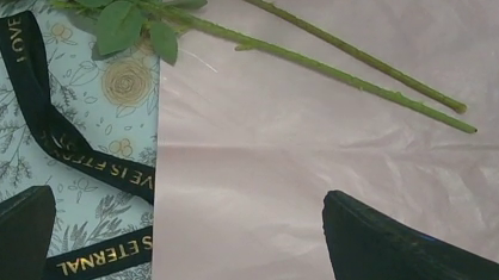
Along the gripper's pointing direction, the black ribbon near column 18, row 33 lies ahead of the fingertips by 19.7 centimetres.
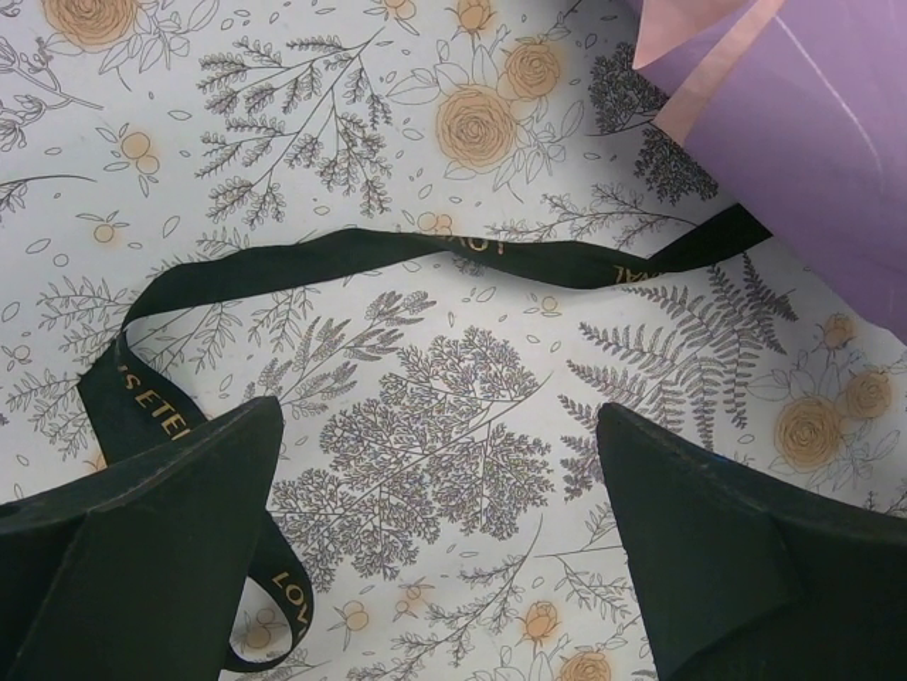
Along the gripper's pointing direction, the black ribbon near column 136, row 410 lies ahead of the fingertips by 5.6 centimetres.
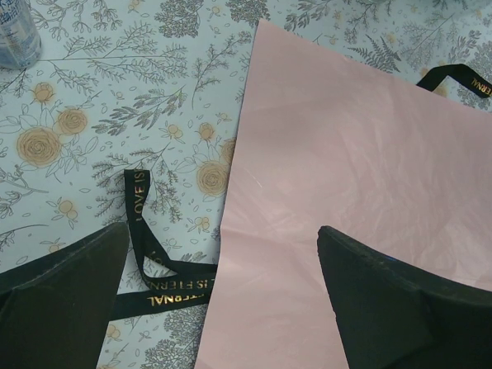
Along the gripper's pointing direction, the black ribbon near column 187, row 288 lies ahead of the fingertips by 5.4 centimetres.
